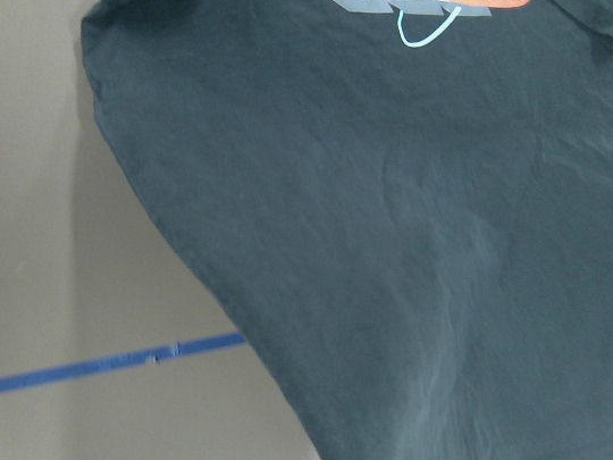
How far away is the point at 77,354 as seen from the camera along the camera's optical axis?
0.379m

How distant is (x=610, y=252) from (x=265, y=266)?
12.11 inches

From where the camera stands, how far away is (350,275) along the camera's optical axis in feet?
1.163

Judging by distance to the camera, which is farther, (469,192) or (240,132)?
(469,192)

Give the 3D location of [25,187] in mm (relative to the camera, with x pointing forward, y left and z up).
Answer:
(377, 198, 30)

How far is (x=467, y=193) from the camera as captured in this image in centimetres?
43.0

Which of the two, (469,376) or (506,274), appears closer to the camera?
(469,376)

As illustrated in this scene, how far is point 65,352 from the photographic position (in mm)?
377

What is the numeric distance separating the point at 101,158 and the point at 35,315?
12.1 centimetres

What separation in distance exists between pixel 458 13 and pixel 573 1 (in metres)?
0.147

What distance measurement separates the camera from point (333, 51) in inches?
17.05

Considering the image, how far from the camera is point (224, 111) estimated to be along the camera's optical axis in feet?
1.295

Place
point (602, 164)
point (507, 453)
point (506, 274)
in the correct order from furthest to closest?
point (602, 164)
point (506, 274)
point (507, 453)

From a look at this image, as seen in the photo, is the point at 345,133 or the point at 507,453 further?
the point at 345,133

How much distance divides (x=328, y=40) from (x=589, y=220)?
0.902 ft

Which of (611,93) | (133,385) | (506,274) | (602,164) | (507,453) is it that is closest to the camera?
(507,453)

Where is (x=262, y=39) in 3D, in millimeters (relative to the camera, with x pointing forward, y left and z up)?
(421, 34, 150)

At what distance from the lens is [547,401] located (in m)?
0.378

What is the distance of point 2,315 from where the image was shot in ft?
1.208

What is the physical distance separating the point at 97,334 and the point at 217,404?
0.336 feet

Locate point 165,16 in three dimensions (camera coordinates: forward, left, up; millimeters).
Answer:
(409, 108, 163)

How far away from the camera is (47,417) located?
369 mm

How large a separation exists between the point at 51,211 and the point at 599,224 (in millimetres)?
448
